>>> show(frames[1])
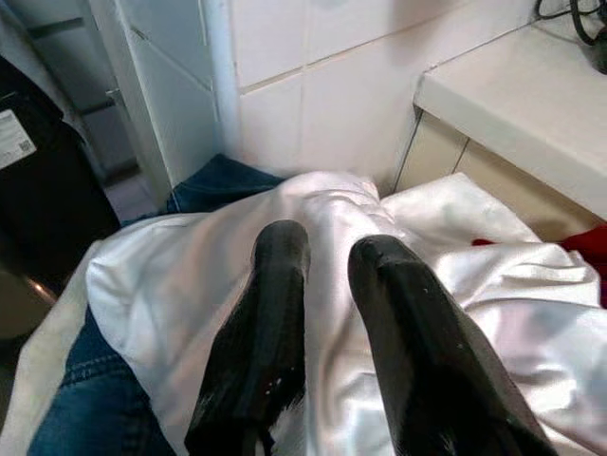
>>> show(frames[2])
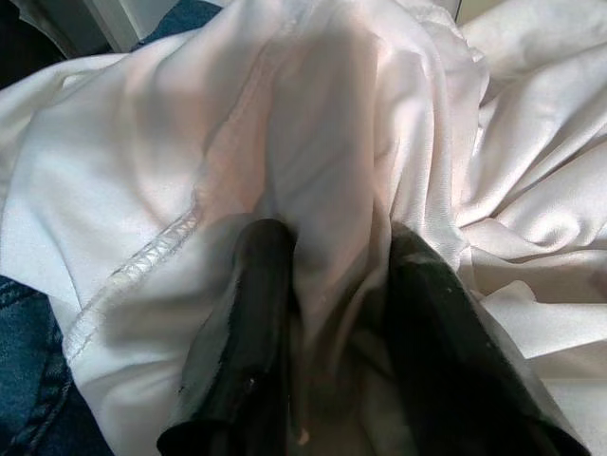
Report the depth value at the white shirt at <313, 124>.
roughly 0.093 m

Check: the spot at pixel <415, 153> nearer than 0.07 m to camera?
no

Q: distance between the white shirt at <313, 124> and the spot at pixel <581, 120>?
roughly 0.082 m

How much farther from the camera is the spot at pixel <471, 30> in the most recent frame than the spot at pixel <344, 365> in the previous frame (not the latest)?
0.048 m

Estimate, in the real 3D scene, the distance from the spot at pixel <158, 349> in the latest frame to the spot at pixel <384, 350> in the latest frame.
roughly 0.052 m

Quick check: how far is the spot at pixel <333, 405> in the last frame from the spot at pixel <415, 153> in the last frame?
roughly 0.061 m

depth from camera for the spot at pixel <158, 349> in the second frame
roughly 0.090 m

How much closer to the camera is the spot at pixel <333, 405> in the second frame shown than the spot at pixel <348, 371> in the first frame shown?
0.054 m

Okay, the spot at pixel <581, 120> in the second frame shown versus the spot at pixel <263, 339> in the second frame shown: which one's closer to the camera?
the spot at pixel <263, 339> in the second frame shown

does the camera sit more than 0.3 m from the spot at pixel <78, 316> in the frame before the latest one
no

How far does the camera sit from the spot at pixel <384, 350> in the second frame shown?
roughly 0.078 m

